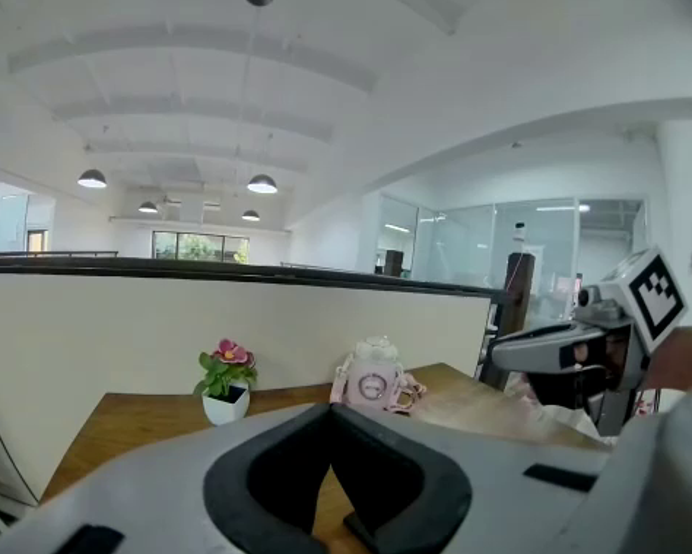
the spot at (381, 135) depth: 2.54 m.
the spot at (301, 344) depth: 0.49 m.
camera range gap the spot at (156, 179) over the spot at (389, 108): 1.41 m.
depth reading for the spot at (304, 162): 4.22 m.
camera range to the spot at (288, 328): 0.47 m.
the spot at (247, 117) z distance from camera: 2.91 m.
